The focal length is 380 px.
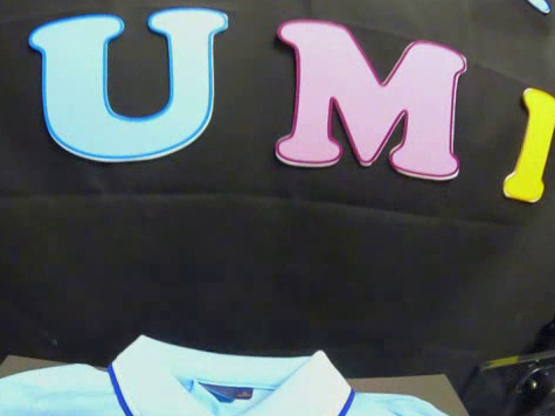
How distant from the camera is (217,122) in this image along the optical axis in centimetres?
62.3

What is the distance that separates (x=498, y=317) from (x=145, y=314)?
34.13 inches

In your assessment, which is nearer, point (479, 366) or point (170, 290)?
point (170, 290)

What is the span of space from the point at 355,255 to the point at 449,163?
0.289 m

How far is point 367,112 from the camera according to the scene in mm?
660

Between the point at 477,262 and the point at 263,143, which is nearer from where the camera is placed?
the point at 263,143

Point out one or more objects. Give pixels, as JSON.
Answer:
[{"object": "table", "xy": [9, 367]}]

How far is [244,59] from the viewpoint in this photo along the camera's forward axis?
601 mm

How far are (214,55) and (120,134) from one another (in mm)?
218

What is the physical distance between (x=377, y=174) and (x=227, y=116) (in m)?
0.291

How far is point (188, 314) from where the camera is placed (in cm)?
70.4

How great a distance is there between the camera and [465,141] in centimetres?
70.6

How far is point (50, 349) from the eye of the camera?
670 millimetres

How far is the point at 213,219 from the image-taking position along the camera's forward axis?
26.16 inches

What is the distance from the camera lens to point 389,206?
714 mm

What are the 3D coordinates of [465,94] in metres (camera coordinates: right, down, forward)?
(0.384, -0.282, 0.679)

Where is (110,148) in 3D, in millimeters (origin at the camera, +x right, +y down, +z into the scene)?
(-271, -125, 598)
